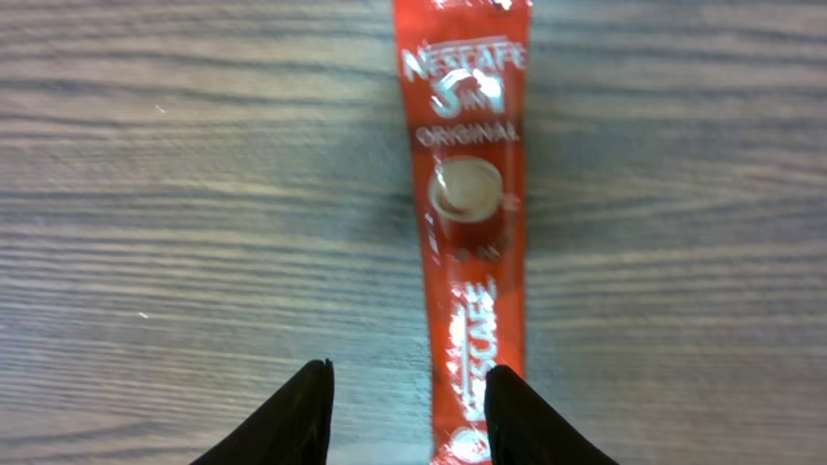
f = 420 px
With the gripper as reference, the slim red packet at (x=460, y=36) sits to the right.
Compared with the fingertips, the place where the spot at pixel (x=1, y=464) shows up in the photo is lower.
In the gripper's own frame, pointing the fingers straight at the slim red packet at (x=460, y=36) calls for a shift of 1.3 cm to the right and 7.2 cm up.
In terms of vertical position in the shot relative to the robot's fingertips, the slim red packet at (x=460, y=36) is further up.
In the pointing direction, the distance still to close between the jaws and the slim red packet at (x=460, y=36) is 4.8 cm.
